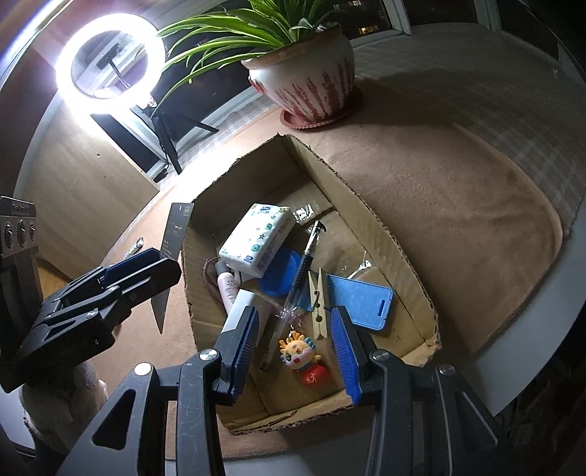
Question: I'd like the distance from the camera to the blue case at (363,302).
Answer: About 17.5 centimeters

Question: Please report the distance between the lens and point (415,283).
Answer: About 12.3 centimeters

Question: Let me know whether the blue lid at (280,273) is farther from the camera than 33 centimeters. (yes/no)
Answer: No

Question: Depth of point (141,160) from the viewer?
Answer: About 54.3 centimeters

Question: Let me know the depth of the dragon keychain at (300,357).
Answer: About 16.5 centimeters

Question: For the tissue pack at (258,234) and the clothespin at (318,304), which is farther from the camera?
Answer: The tissue pack

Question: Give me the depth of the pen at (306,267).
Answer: About 20.1 centimeters

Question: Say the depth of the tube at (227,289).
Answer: About 22.8 centimeters

